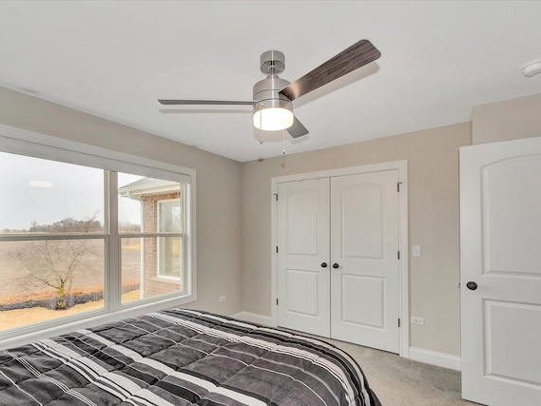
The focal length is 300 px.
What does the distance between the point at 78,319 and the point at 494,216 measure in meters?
3.62

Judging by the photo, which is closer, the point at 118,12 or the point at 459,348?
the point at 118,12

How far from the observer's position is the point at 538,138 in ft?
7.60

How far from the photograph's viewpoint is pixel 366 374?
9.74ft

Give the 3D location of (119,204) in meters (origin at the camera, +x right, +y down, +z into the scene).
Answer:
(-1.56, 0.02, 3.02)

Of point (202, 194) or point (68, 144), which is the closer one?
point (68, 144)

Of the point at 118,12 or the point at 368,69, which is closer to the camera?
the point at 118,12

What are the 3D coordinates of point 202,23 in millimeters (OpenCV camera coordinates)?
(-362, -944, 1560)

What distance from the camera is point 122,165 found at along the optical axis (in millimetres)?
3010

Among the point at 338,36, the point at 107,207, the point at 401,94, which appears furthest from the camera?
the point at 107,207

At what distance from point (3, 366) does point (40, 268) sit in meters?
1.24

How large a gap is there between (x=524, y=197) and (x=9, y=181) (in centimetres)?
394

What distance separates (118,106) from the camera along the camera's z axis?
257 cm

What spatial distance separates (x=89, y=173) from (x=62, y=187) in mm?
287

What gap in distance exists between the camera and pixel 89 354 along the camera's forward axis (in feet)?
5.02

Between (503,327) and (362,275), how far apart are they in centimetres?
144

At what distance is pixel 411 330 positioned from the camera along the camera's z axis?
130 inches

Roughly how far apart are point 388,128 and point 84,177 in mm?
3116

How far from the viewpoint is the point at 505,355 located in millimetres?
2346

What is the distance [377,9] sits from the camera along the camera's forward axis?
4.91 feet

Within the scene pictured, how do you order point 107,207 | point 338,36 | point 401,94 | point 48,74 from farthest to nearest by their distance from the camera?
point 107,207 → point 401,94 → point 48,74 → point 338,36

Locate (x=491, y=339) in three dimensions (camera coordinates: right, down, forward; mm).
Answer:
(1709, 1064, 2406)

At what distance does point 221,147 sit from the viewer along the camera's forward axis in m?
3.91
